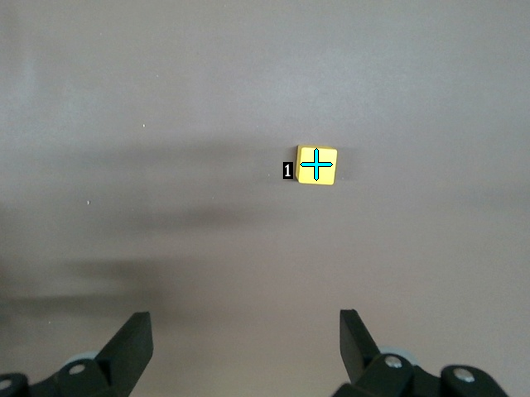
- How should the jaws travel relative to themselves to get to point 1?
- right by 3.2 inches, up by 3.0 inches and forward by 11.3 inches
